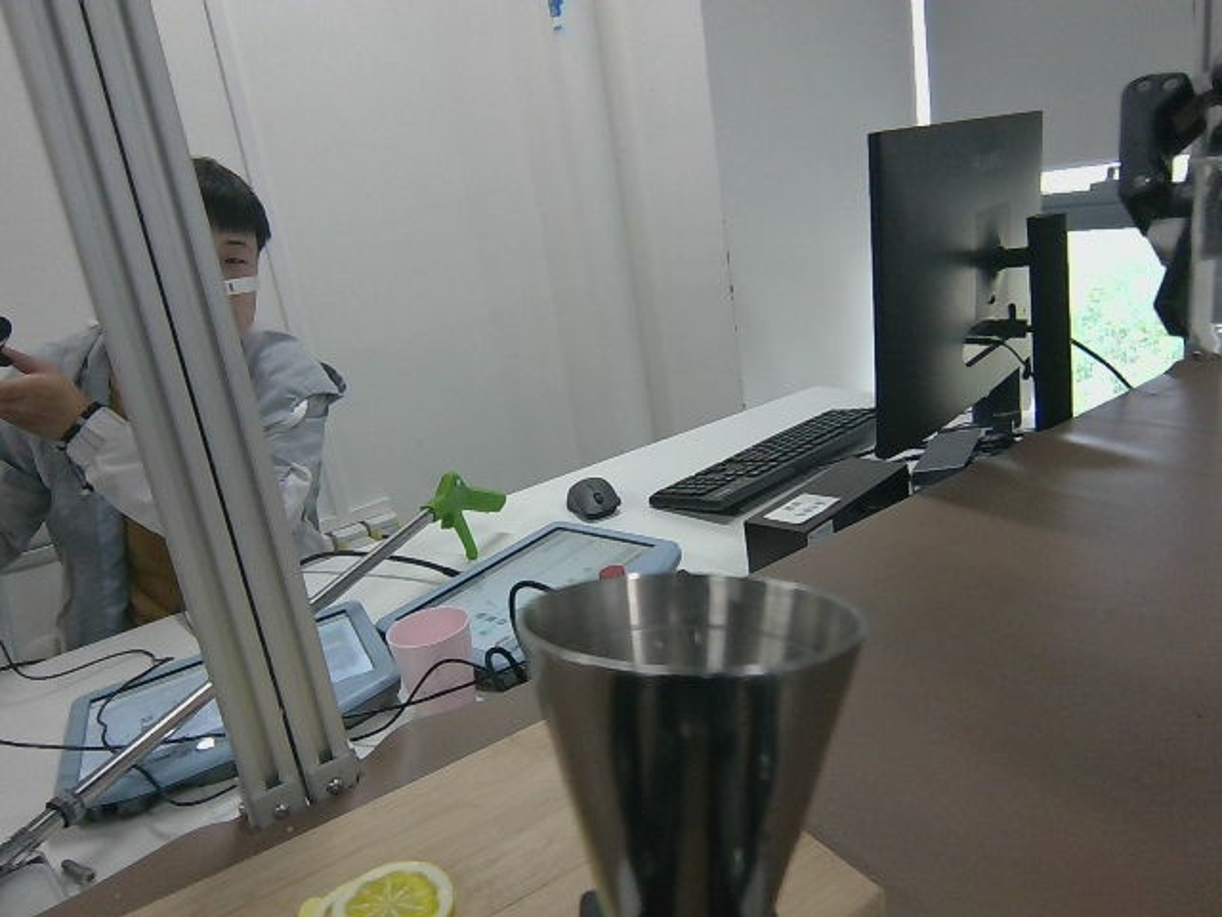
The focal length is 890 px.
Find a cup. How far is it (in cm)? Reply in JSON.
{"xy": [434, 635], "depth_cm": 81.5}
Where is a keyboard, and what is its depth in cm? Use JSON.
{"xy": [833, 434], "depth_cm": 136.1}
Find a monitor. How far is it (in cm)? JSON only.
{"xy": [965, 243], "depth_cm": 97.4}
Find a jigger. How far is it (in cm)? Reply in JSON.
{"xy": [694, 688], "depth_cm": 13.3}
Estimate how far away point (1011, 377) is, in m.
1.281
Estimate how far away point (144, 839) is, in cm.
69.8
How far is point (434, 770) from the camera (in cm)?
55.4
